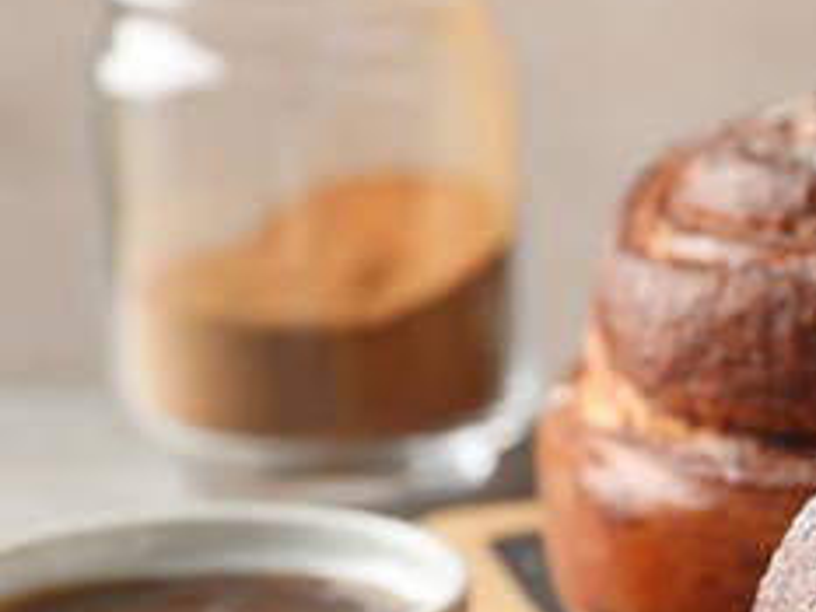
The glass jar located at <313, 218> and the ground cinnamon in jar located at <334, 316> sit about 17 mm from each other.
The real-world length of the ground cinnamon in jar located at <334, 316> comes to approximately 63 mm.
